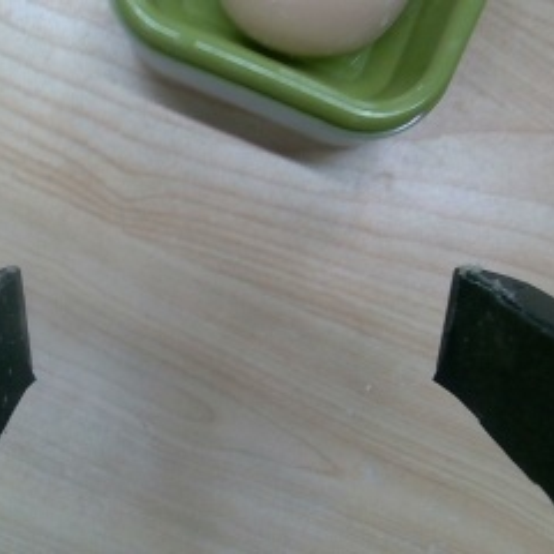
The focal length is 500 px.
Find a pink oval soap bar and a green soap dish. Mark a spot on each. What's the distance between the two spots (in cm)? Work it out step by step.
Pink oval soap bar: at (303, 28), depth ≈ 12.6 cm
Green soap dish: at (356, 98), depth ≈ 12.7 cm
Gap across the image ≈ 2.2 cm
Depth gap = 12.7 - 12.6 = 0.1 cm
Total distance = √(gap across the image² + depth gap²) = √(2.2² + 0.1²) = 2.2 cm
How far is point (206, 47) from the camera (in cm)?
12.3
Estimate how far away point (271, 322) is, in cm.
17.0
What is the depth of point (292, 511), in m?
0.18
